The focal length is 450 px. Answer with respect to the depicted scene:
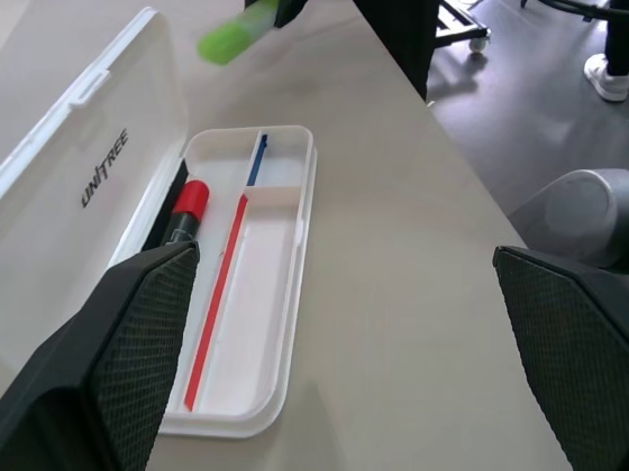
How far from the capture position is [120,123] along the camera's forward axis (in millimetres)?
218

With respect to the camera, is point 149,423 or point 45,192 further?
point 45,192

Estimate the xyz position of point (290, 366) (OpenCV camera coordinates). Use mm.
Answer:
(-10, 57, 193)

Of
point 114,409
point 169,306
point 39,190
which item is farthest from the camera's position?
point 39,190

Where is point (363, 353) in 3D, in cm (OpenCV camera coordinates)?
(2.2, 5.3, 19.9)

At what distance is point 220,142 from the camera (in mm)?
302

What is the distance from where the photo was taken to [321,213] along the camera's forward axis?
26.2cm

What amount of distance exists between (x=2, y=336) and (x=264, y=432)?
0.10 m

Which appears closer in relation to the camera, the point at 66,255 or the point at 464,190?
the point at 66,255

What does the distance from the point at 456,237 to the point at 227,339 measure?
0.13m

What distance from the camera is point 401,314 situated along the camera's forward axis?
0.21 metres

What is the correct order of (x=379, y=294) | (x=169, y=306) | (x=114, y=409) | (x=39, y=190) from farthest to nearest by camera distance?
(x=379, y=294) → (x=39, y=190) → (x=169, y=306) → (x=114, y=409)

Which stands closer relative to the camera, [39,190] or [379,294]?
[39,190]

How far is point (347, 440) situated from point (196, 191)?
0.16 m

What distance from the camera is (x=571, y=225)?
375 millimetres

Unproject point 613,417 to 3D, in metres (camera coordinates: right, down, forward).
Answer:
(0.043, 0.026, 0.063)

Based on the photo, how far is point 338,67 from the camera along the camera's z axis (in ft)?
1.22

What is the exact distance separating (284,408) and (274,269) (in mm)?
73

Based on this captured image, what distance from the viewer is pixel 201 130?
33.2cm

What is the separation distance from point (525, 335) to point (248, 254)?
0.17 meters

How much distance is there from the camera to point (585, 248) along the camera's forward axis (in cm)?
36.7

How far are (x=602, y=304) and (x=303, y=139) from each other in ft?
0.80

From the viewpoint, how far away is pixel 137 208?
0.25 m
